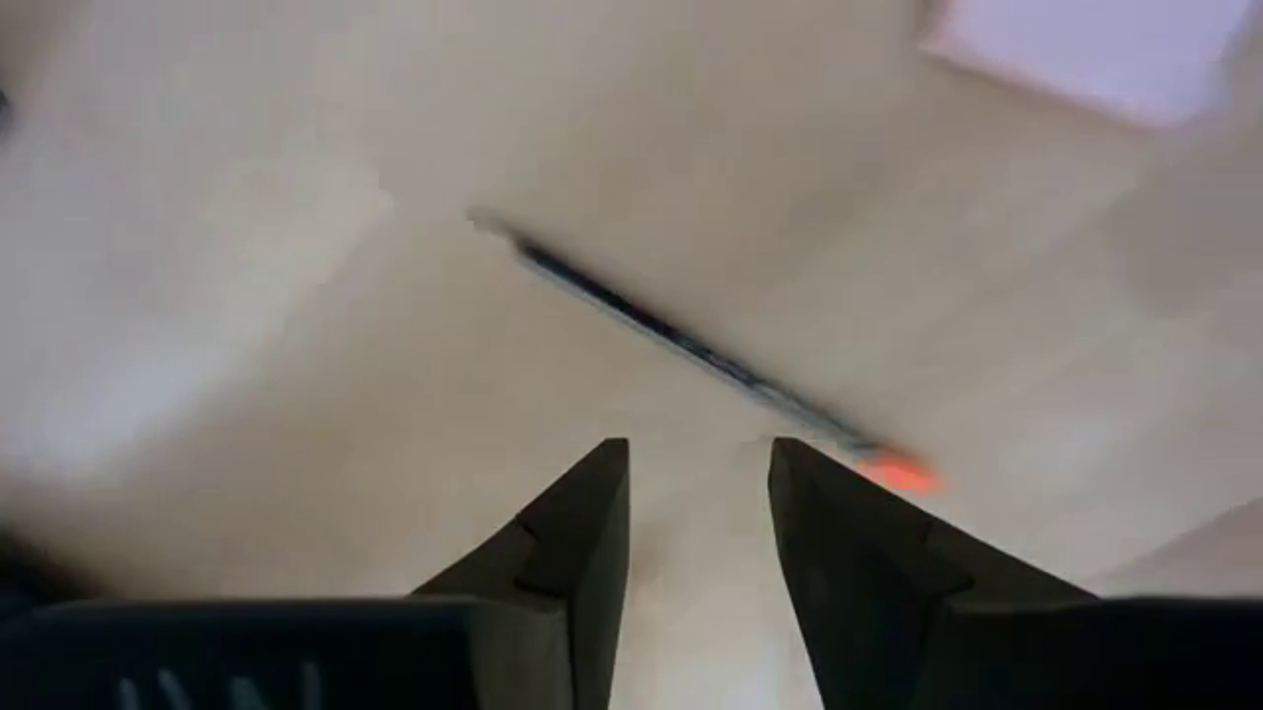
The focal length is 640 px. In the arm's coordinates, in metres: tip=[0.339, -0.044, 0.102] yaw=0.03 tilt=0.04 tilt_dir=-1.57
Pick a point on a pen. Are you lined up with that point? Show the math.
Pen: at (691, 355)
Going straight down, the gripper lands at: (668, 290)
Error right in the picture ≈ 0.008 m
Error up in the picture ≈ -0.023 m
Picture right, in the arm's axes = (cos(yaw), sin(yaw)) = (cos(0.03), sin(0.03)) = (1.000, 0.030)
Picture up, in the arm's axes = (-sin(yaw), cos(yaw)) = (-0.030, 1.000)
Move = error right × picture right + error up × picture up = 0.008 × (1.000, 0.030) + (-0.023) × (-0.030, 1.000) = (0.009, -0.023) m
Goal = tip + move = (0.339, -0.044) + (0.009, -0.023) = (0.348, -0.067) m
Length of the move = √(0.009² + (-0.023)²) = 0.025 m
Lined up (within 0.02 m)? 0.025 ≥ 0.02, so no
